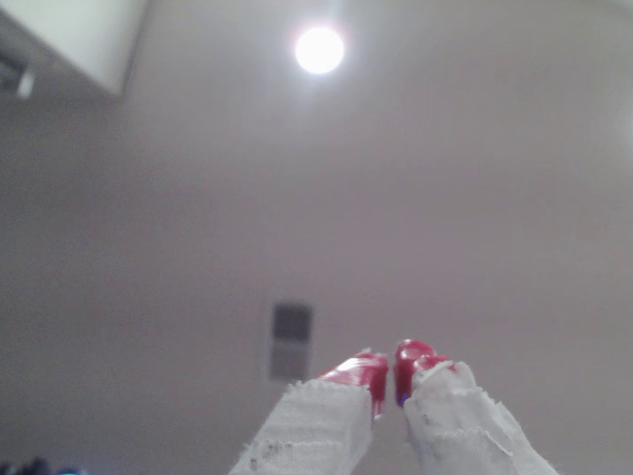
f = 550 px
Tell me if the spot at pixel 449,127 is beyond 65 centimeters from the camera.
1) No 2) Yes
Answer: 2) Yes
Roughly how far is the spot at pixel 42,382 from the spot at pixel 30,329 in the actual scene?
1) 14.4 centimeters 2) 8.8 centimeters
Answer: 1) 14.4 centimeters
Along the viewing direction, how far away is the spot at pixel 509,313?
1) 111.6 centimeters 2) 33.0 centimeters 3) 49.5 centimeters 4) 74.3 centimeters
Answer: 1) 111.6 centimeters
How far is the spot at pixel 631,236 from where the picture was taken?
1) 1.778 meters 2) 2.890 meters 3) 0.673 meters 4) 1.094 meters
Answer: 4) 1.094 meters
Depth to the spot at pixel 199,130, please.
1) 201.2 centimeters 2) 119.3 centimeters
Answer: 2) 119.3 centimeters
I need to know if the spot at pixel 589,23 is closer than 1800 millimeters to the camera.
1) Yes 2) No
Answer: 1) Yes
